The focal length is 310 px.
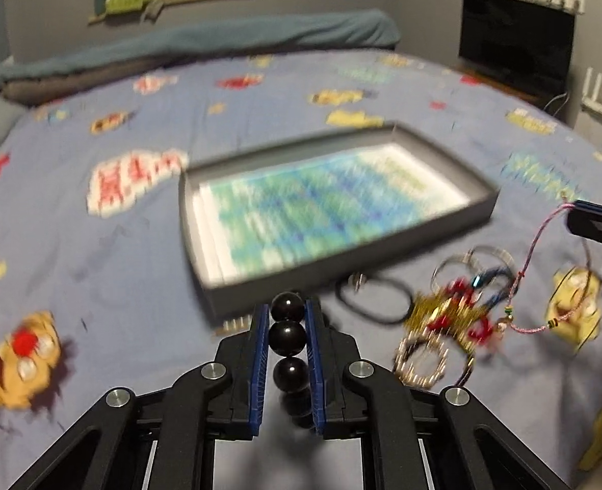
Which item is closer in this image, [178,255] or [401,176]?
[178,255]

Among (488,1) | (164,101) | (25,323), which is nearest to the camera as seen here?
(25,323)

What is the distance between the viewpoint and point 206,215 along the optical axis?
313 millimetres

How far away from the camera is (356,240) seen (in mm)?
281

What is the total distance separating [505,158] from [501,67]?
1.339 m

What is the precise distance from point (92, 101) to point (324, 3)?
205.6cm

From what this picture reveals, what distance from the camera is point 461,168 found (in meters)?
0.318

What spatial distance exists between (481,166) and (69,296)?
0.519 metres

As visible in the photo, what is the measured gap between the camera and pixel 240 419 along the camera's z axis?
61 millimetres

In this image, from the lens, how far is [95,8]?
1.300m

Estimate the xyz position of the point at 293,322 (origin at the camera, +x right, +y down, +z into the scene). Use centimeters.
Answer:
(-0.3, 2.9, 11.5)

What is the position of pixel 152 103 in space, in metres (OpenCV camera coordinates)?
(-0.347, -0.331, 0.625)

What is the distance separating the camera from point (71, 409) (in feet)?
0.492

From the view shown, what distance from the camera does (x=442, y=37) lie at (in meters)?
1.560

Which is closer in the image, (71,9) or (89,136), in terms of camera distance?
(89,136)

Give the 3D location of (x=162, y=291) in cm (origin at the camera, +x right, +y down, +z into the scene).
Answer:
(-11.4, 3.9, 23.9)

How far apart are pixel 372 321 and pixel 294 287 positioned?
0.203ft

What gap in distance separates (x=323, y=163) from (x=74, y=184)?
0.358 meters

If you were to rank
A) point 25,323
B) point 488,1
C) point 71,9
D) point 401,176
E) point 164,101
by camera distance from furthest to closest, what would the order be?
point 71,9, point 488,1, point 164,101, point 401,176, point 25,323

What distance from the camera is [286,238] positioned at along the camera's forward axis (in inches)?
11.18

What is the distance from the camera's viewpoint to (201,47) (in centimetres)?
93.8

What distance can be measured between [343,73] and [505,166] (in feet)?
1.821

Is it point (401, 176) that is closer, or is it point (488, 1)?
point (401, 176)
